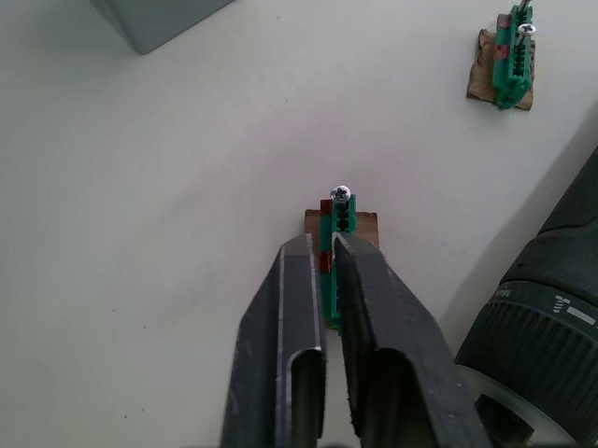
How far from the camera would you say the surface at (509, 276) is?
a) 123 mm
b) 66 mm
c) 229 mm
a

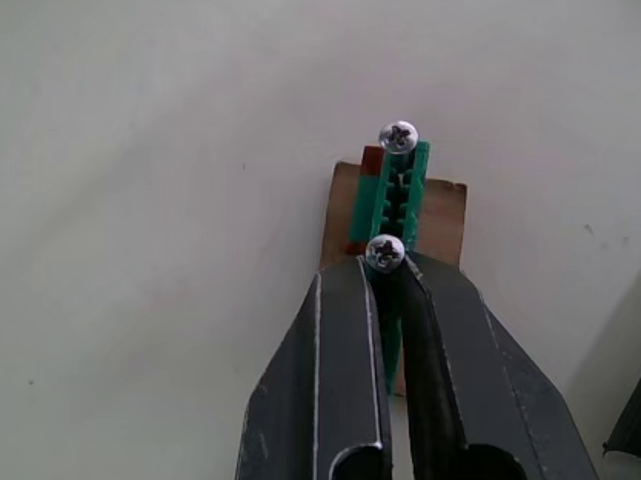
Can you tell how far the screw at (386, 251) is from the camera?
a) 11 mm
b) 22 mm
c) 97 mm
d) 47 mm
c

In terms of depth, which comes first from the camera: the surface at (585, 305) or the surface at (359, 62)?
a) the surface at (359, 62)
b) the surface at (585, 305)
b

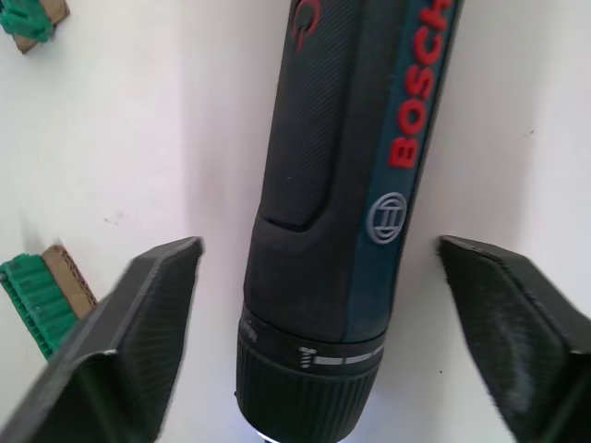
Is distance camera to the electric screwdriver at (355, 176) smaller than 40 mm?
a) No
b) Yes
a

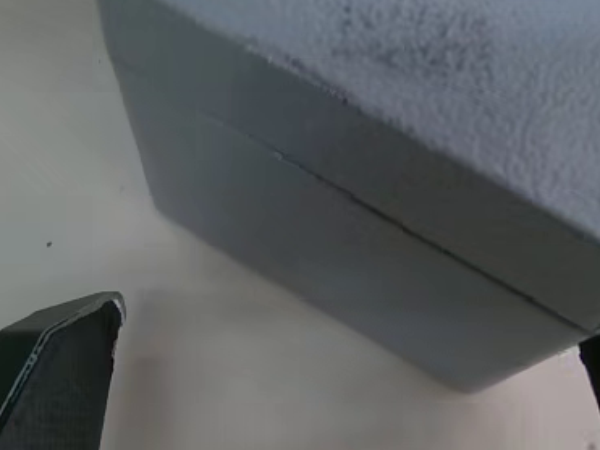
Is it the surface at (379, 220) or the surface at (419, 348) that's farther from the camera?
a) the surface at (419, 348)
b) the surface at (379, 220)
a

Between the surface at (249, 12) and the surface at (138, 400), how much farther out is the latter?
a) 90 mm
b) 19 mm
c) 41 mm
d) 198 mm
c

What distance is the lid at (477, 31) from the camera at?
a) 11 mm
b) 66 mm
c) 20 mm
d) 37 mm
b

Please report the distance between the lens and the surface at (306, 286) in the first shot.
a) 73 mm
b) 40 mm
a

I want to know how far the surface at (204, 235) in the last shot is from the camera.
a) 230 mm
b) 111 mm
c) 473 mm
b

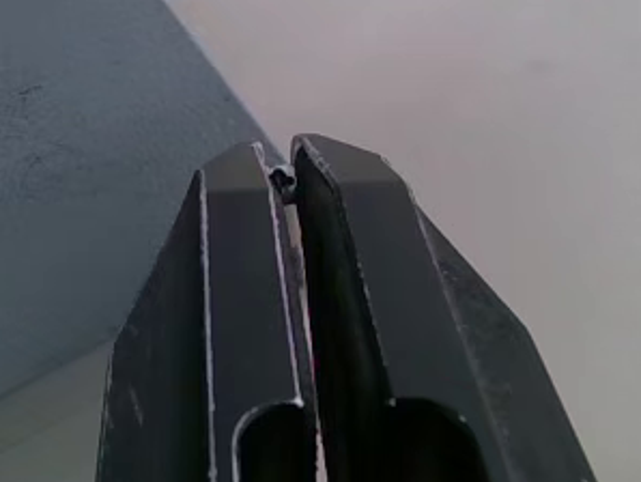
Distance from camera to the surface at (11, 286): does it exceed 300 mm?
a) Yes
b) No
b

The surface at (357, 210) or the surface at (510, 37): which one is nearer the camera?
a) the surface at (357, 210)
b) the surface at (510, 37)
a

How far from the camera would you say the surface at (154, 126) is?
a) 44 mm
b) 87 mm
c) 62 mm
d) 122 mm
d

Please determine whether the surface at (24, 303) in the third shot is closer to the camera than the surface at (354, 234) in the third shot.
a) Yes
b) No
b

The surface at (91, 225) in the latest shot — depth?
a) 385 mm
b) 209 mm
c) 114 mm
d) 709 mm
c

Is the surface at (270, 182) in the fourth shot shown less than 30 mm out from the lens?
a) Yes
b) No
b

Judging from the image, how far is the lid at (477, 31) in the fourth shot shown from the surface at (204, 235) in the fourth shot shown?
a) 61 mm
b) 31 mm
a

